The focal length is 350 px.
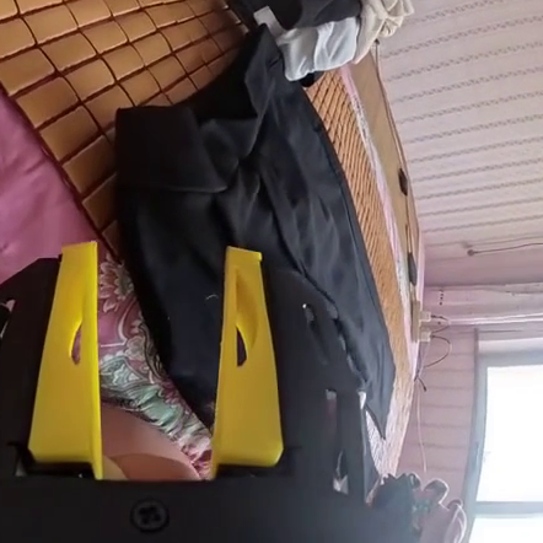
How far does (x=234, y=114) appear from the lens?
24.5 centimetres

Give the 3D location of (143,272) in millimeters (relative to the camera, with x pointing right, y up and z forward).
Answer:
(-69, -1, 178)

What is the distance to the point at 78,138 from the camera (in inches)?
6.10

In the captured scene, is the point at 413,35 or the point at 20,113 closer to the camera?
the point at 20,113

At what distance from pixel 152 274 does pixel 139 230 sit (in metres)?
0.026

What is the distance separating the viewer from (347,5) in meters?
0.285

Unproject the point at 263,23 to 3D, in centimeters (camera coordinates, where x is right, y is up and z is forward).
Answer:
(0.7, 23.7, 28.6)

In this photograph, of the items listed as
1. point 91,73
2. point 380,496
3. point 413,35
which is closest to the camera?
point 91,73

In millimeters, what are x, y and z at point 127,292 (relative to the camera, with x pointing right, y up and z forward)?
(-82, -13, 185)

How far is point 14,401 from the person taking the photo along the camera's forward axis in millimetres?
57

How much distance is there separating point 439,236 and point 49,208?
2341 mm

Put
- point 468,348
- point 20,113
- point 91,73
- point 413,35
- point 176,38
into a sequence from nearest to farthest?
point 20,113 < point 91,73 < point 176,38 < point 413,35 < point 468,348

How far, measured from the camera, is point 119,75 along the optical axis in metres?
0.183

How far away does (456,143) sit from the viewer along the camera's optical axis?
5.608ft

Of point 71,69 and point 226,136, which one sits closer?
point 71,69

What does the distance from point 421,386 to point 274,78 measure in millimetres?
2059

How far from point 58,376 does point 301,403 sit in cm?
5.5

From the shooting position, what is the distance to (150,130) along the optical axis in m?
0.169

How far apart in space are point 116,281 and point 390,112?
5.693 ft

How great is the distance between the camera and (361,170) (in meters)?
0.802

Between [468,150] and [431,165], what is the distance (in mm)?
228

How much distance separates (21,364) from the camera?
0.064 meters

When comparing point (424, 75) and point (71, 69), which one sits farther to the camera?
point (424, 75)
